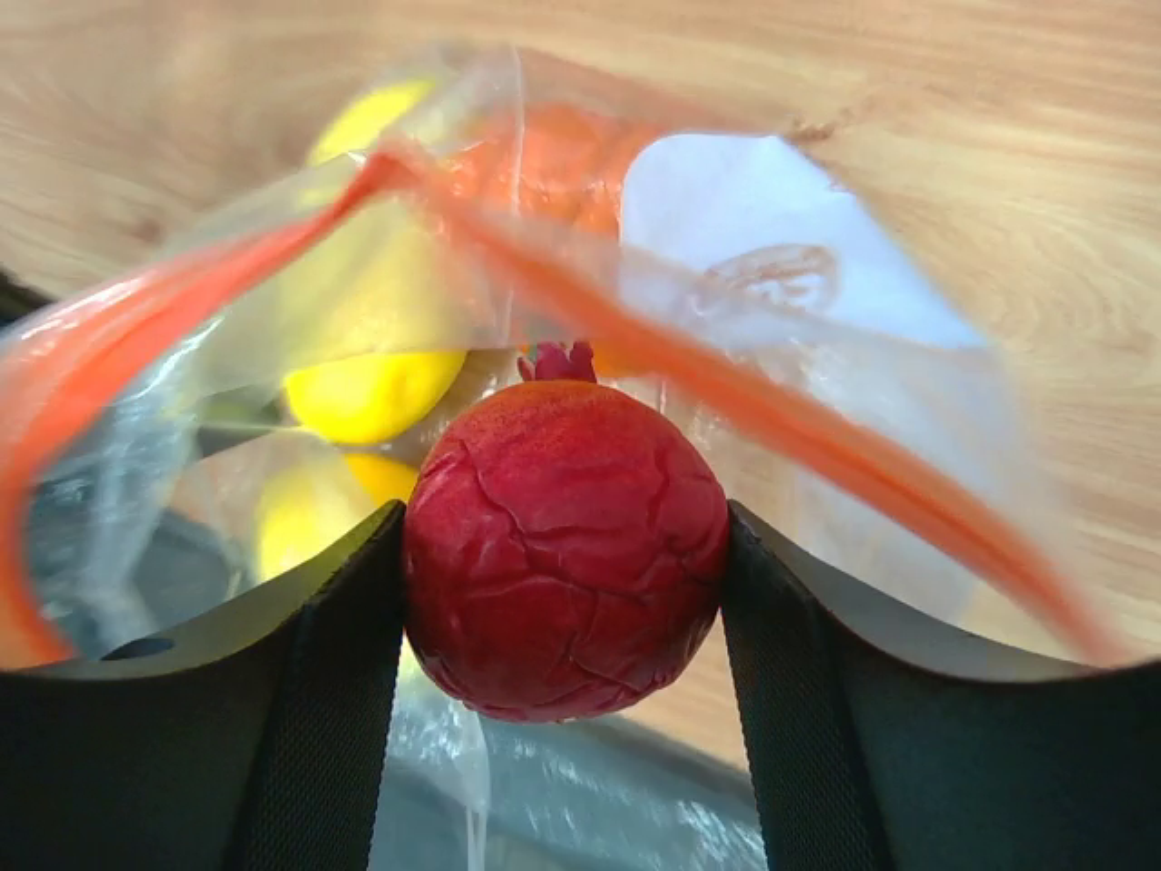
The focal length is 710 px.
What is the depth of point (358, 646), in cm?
10.7
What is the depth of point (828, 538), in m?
0.208
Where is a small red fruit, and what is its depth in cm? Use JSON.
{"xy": [566, 530], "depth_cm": 10.9}
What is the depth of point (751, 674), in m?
0.121
